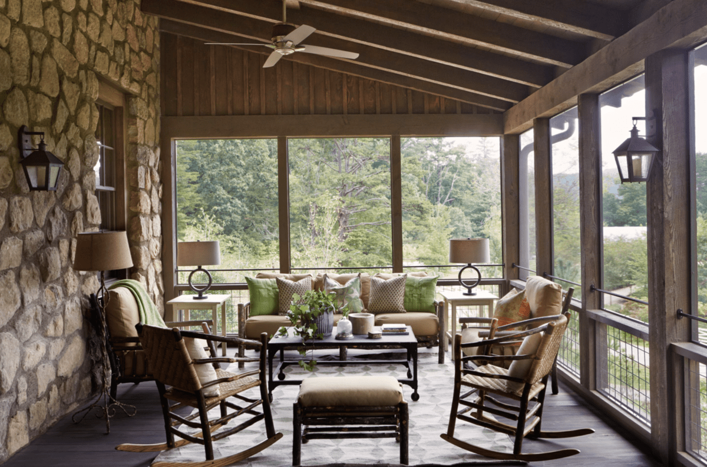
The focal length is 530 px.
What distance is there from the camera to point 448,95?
6.43m

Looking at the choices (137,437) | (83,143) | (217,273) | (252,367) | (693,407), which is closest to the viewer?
(693,407)

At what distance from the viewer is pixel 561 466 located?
124 inches

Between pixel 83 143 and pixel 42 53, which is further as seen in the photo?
pixel 83 143

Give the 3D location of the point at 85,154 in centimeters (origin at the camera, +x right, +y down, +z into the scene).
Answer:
(-233, -69, 461)

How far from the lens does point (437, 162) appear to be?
741 centimetres

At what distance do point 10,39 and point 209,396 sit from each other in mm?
2671

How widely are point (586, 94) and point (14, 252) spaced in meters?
4.41

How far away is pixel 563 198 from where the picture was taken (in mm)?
5078

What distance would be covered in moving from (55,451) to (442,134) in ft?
16.9

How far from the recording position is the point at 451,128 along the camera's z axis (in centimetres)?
666

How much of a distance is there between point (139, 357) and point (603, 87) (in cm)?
438

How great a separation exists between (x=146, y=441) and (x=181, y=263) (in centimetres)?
260

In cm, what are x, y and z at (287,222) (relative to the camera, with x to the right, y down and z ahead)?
(-83, -13, 666)

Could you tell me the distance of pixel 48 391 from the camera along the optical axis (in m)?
3.90

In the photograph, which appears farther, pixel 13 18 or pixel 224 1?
pixel 224 1

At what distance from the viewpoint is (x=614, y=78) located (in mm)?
3867

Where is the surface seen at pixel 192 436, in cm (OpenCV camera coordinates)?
(-101, 127, 332)

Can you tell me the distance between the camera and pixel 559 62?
4496 mm

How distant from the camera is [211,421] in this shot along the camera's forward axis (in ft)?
11.2

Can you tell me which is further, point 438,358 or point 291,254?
point 291,254

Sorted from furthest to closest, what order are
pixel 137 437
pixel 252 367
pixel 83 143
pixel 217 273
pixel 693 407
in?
pixel 217 273 > pixel 252 367 > pixel 83 143 > pixel 137 437 > pixel 693 407

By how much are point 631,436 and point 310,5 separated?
4.44 meters
